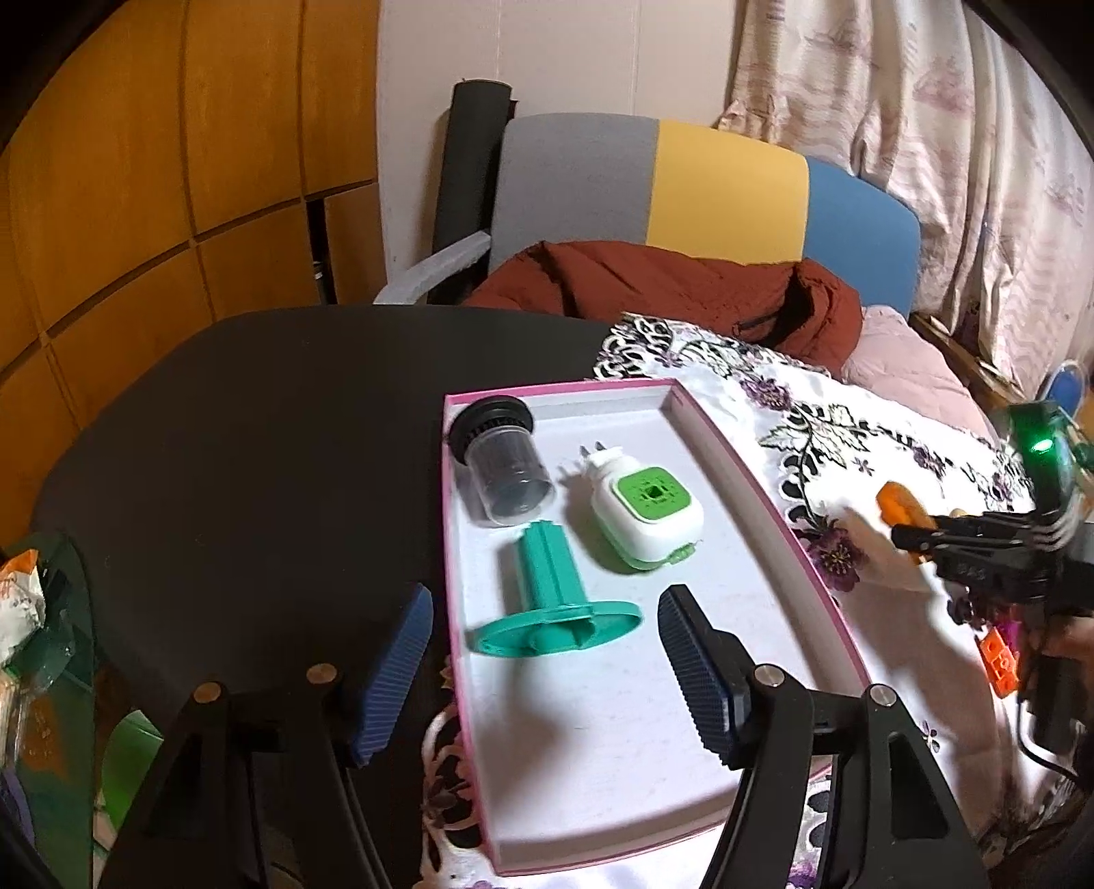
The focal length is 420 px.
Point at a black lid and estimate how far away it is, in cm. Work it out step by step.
Pixel: (491, 412)
Opposite edges: (448, 442), (526, 405)
Span in pixels = sqrt((526 - 448)^2 + (442 - 405)^2) = 86 px
True span: about 5.4 cm
Distance = focal length * true span / span in pixels = 420 * 5.4 / 86 = 26.4 cm
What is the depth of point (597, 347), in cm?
42.8
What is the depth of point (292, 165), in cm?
68.4
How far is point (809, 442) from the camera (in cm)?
33.0
